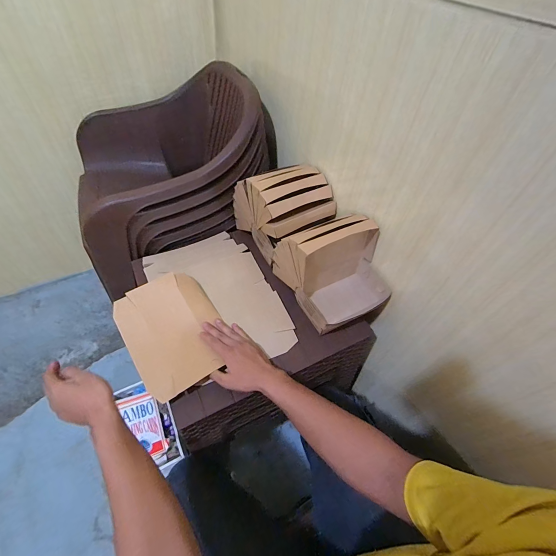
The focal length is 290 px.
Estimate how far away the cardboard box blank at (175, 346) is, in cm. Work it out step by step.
Endpoints: (148, 282), (198, 382)
Real size ≈ 23.0 cm
Size in the image = √((198 - 148)² + (382 - 282)²) = 112 px
Distance from the camera = focal length · real size / size in the image = 290 · 23.0 / 112 = 59.6 cm
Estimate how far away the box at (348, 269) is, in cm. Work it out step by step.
Endpoints: (372, 220), (320, 333)
Real size ≈ 26.8 cm
Size in the image = √((372 - 320)² + (333 - 220)²) = 124 px
Distance from the camera = focal length · real size / size in the image = 290 · 26.8 / 124 = 62.7 cm
